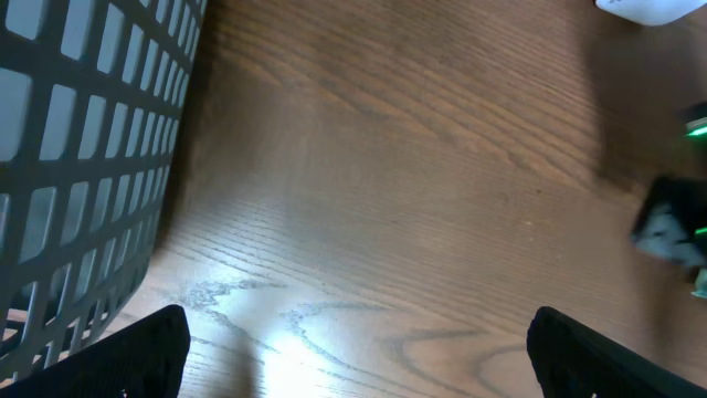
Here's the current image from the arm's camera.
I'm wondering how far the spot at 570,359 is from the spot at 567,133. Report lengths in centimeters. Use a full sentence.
The straight-line distance between the spot at 567,133 and the spot at 570,359 is 37.8 cm.
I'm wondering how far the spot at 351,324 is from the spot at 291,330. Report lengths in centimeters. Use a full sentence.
The straight-line distance between the spot at 291,330 and the spot at 351,324 is 6.2 cm.
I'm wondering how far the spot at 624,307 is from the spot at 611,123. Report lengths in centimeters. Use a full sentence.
The straight-line distance between the spot at 611,123 and the spot at 624,307 is 22.2 cm.
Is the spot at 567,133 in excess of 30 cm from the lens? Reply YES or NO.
YES
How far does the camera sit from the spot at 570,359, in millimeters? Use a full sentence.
From where the picture was taken, the spot at 570,359 is about 77 mm away.
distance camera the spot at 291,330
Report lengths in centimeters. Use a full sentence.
The spot at 291,330 has a depth from the camera of 36.0 cm.
